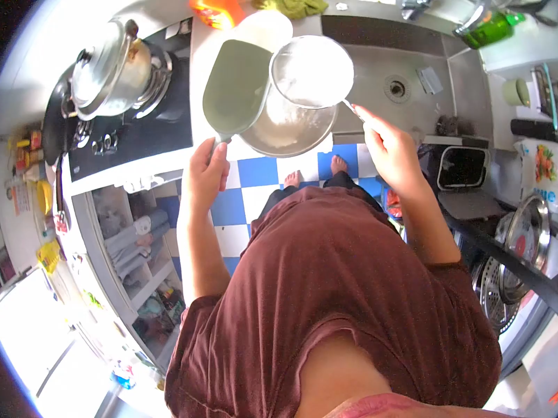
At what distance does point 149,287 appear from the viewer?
1261 mm

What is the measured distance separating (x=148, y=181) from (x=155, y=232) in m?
0.881

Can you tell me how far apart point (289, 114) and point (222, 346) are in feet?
1.447

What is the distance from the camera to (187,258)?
0.328 meters

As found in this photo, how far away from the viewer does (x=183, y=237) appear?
319 millimetres

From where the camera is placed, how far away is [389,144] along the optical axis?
0.256 metres

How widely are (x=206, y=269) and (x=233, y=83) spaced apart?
0.996ft

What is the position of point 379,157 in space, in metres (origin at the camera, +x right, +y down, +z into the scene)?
(0.140, -0.073, 0.274)

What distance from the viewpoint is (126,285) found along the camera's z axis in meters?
0.954

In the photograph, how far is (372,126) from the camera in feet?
0.894

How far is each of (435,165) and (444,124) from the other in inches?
8.44

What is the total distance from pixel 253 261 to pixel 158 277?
1521 mm

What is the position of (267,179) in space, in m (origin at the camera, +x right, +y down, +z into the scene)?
(-0.071, -0.174, 1.282)

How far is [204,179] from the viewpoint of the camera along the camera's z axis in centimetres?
30.2

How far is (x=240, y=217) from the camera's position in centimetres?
142.9

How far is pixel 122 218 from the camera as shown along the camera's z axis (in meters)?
1.063

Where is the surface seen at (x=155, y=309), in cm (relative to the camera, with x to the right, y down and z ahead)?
(-90.2, 70.9, 122.9)

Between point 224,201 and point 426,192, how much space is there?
1.216 metres
